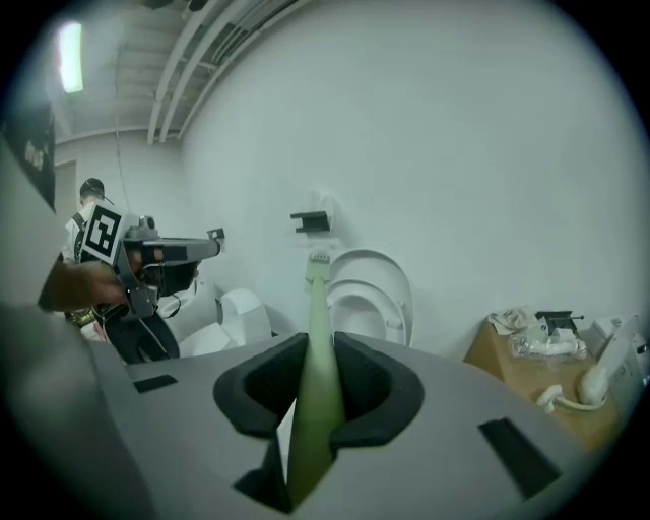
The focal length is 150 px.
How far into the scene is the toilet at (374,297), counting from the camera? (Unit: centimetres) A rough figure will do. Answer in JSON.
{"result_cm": 54}

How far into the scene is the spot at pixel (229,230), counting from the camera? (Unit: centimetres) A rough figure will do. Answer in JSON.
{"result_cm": 127}

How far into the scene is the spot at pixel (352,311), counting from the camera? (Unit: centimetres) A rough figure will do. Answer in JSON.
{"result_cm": 66}

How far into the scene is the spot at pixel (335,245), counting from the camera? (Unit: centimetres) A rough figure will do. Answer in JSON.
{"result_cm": 81}

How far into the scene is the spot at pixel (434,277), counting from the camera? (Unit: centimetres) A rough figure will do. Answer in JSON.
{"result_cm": 61}

